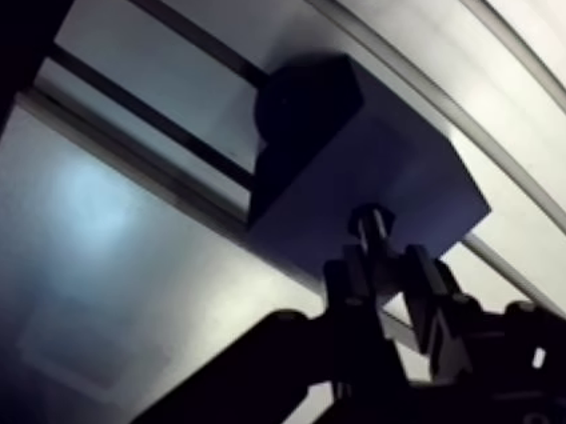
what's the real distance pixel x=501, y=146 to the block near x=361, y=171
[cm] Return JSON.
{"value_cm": 11.6}
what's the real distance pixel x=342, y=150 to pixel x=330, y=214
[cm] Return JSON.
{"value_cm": 2.8}
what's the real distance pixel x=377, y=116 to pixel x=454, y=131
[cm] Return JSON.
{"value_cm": 9.6}
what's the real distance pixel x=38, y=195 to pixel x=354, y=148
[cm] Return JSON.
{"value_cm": 18.7}
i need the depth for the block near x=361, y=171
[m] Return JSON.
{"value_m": 0.193}
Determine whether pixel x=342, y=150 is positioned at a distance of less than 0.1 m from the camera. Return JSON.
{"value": false}
